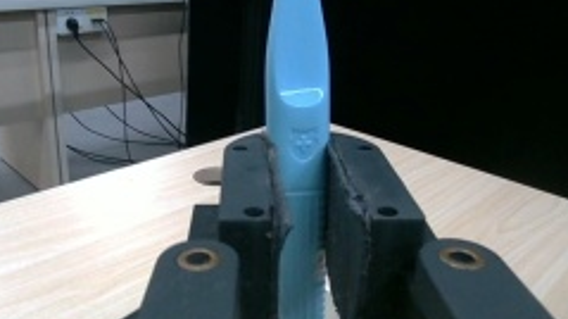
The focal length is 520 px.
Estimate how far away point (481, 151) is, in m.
1.15
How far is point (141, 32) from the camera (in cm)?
167.2
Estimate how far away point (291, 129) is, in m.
0.10
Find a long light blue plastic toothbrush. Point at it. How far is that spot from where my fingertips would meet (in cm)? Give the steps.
Where the fingertips would meet: pixel (300, 174), depth: about 11.4 cm
Long light blue plastic toothbrush: pixel (295, 77), depth: about 9.5 cm
Ahead = object depth - fingertip depth = 9.5 - 11.4 = -1.9 cm
Right of the fingertips: about -0.2 cm
Down from the fingertips: about -1.9 cm
Total distance = sqrt(ahead^2 + right^2 + down^2) = sqrt((-1.9)^2 + (-0.2)^2 + (-1.9)^2) = 2.7 cm
